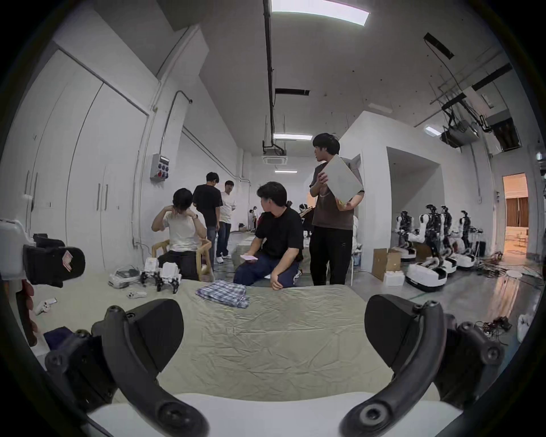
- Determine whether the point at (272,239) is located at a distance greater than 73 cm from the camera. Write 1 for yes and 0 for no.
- 1
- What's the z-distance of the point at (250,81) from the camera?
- 398 cm
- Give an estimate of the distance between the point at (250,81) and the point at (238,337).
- 606 cm
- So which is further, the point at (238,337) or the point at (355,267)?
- the point at (355,267)
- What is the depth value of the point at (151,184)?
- 190 cm
